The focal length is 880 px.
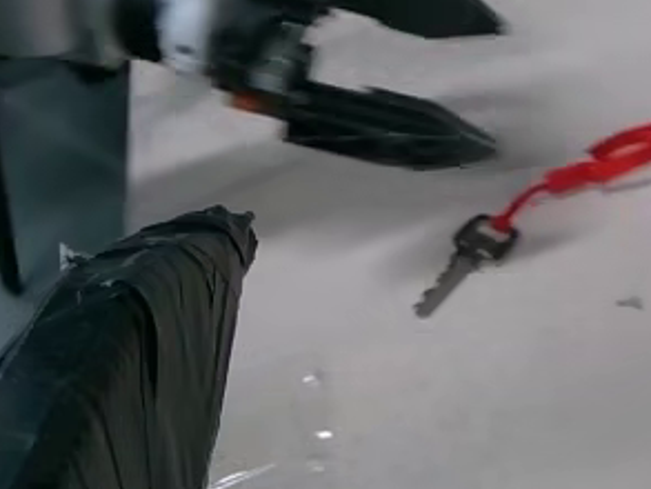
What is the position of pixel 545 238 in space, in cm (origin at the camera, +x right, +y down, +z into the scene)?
(8.0, -0.2, 31.2)

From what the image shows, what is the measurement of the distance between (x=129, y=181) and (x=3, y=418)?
13.50 inches

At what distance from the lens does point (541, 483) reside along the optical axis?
252mm

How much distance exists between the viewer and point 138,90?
0.447 meters

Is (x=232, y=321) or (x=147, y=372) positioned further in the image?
(x=232, y=321)

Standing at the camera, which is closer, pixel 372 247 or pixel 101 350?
pixel 101 350

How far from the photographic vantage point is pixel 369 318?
1.019ft

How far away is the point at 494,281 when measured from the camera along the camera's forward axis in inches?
12.05

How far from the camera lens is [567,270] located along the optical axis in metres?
0.300

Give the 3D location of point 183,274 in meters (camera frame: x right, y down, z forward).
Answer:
(-0.013, 0.003, 0.085)

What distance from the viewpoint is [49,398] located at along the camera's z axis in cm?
6.7

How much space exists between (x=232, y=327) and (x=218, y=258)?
0.037 feet

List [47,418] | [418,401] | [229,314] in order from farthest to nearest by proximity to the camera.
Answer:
1. [418,401]
2. [229,314]
3. [47,418]

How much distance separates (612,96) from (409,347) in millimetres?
143

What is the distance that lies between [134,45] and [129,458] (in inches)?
10.40

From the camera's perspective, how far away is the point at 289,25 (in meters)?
0.301

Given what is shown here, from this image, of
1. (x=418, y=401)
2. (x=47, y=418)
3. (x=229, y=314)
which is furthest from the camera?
(x=418, y=401)

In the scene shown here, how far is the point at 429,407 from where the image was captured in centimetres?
28.1

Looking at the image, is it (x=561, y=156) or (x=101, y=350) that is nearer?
(x=101, y=350)

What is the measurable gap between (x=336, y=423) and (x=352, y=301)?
0.048 metres

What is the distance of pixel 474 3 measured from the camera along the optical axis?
0.328 m

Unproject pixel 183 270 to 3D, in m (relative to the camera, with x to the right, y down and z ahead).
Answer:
(-0.013, 0.002, 0.085)

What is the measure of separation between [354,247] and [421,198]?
0.033 m
